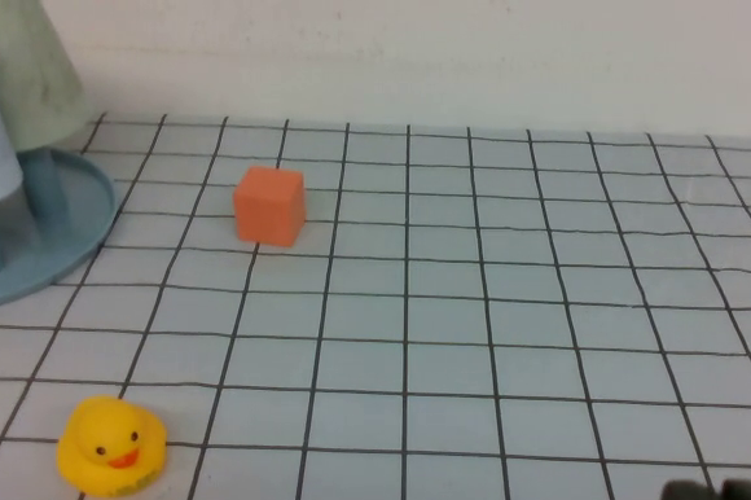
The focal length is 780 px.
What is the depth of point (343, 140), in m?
0.58
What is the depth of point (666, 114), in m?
0.60
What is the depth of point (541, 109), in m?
0.59
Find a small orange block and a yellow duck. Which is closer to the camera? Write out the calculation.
Small orange block: pixel (268, 197), depth ≈ 45.9 cm
Yellow duck: pixel (113, 441), depth ≈ 32.1 cm
Comparison: 32.1 < 45.9
Closer: yellow duck
